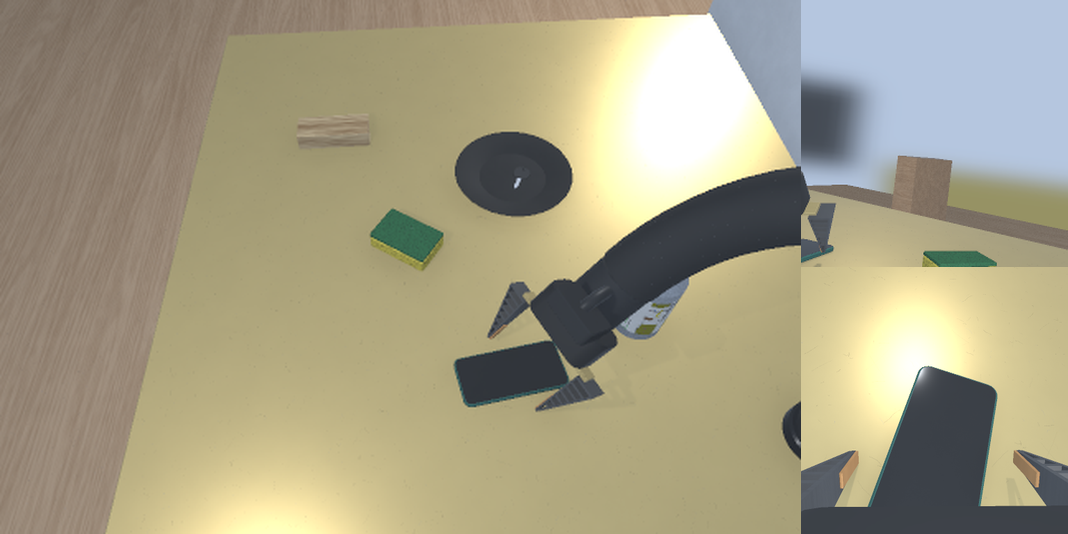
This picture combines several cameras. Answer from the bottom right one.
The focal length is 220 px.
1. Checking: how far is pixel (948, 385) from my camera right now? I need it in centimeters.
approximately 18.6 cm
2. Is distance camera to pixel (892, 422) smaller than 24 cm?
yes
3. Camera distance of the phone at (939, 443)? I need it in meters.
approximately 0.162 m
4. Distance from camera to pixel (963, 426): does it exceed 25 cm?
no
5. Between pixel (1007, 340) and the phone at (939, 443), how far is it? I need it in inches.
approximately 5.3 in
